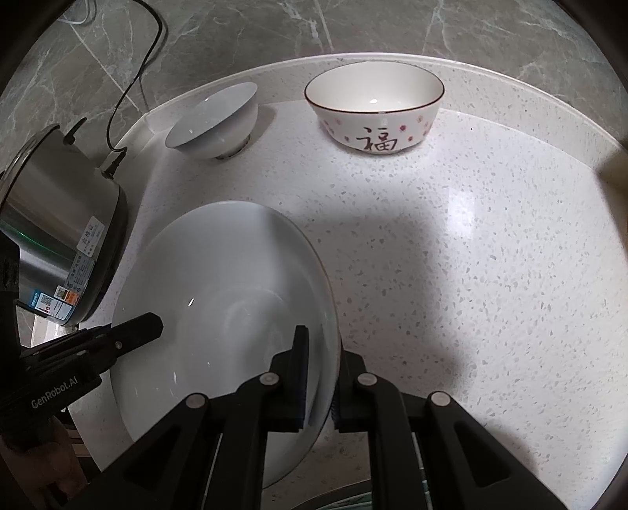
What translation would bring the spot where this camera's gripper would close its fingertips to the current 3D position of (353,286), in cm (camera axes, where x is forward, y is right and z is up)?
(2.1, 2.2, 2.7)

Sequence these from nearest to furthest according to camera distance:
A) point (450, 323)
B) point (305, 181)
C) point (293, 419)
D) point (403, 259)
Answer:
point (293, 419) < point (450, 323) < point (403, 259) < point (305, 181)

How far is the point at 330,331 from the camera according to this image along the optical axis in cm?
8.7

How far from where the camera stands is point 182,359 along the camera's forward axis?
15.4 centimetres

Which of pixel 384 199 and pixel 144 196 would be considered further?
pixel 144 196

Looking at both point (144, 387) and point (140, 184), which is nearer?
point (144, 387)

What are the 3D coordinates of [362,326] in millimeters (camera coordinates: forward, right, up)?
(139, 28, -32)

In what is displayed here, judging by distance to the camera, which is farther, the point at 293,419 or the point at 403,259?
the point at 403,259

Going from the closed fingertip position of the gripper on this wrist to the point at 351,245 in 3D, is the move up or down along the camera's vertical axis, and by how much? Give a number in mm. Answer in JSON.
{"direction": "up", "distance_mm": 55}

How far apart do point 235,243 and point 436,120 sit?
0.229m

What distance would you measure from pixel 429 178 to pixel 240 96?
22.7cm

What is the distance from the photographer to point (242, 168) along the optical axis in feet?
0.750

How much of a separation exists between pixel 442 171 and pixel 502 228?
0.223ft

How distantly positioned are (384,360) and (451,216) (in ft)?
0.359

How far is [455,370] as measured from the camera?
11.5 cm

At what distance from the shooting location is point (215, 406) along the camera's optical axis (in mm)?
64

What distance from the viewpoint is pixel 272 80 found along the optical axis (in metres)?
0.244

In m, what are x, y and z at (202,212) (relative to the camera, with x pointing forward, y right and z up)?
(0.137, -0.072, 0.038)

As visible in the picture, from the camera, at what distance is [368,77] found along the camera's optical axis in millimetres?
192

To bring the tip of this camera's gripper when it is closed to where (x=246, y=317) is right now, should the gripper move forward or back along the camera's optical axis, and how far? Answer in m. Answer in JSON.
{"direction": "forward", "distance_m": 0.027}

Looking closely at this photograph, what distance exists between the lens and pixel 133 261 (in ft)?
0.744

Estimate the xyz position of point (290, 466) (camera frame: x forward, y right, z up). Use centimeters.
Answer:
(6.7, -0.9, -7.1)

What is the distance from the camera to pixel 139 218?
259 mm

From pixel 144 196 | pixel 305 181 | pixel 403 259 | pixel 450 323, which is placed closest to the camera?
pixel 450 323

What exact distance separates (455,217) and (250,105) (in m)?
0.210

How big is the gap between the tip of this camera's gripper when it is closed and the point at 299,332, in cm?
2.9

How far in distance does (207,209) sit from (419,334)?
14.9cm
